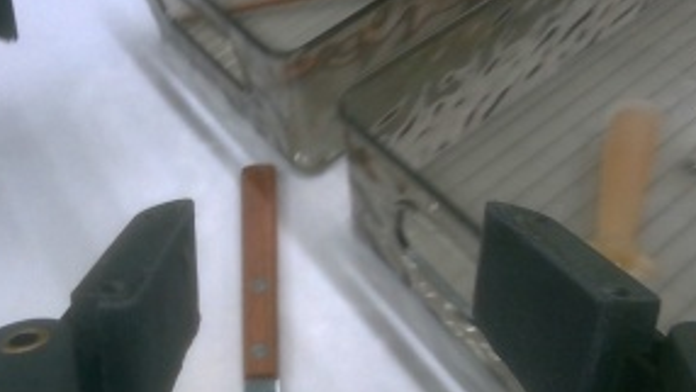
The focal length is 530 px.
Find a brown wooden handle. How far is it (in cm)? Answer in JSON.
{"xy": [259, 174], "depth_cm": 24.0}
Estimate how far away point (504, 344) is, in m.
0.091
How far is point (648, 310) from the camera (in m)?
0.069
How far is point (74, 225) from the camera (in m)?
0.255
